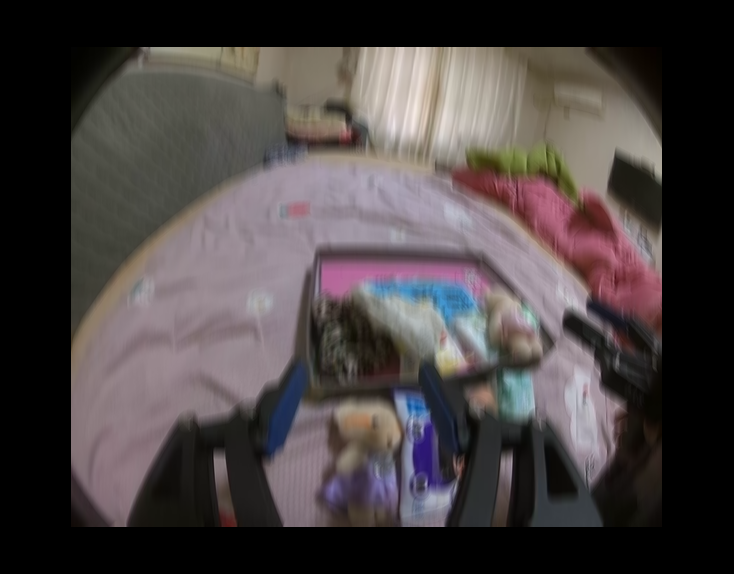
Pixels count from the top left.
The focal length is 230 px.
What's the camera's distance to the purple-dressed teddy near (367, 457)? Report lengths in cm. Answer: 13.4
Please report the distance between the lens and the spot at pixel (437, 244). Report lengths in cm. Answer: 42.6
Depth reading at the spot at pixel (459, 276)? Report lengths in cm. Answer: 36.2
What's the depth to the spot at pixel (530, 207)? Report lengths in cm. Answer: 69.1
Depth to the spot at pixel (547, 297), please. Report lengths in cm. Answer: 34.1
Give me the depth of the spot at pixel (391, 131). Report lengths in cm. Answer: 204.0
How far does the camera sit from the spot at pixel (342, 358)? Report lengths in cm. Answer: 18.6
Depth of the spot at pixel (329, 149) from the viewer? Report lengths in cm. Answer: 142.5
